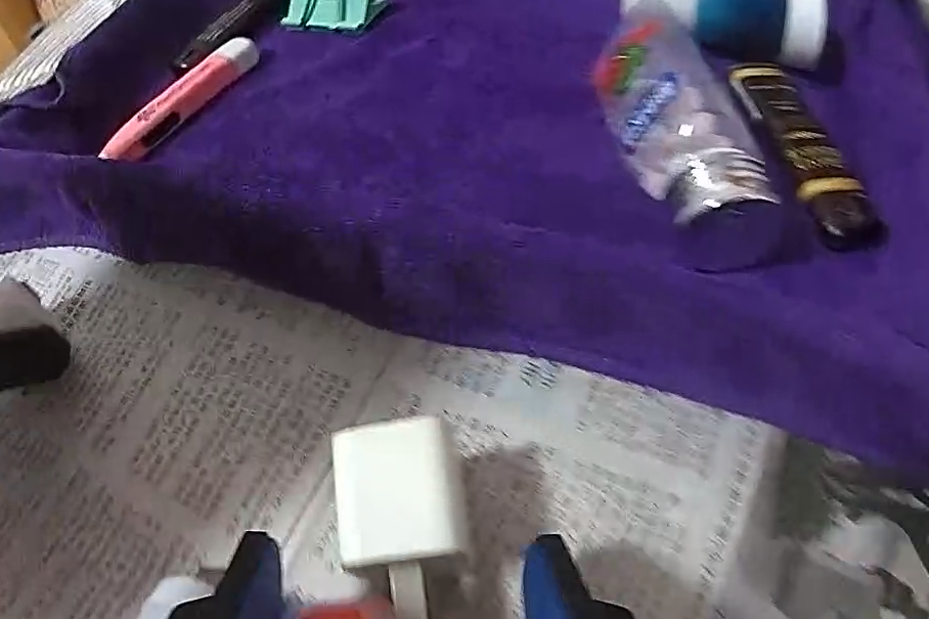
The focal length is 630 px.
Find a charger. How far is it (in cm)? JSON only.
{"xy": [397, 476], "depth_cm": 12.4}
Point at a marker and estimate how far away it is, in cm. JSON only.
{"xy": [232, 59], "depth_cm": 22.8}
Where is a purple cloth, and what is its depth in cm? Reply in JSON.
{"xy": [426, 175], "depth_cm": 18.7}
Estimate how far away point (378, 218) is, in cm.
14.0
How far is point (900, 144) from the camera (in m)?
0.136
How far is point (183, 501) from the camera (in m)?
0.159
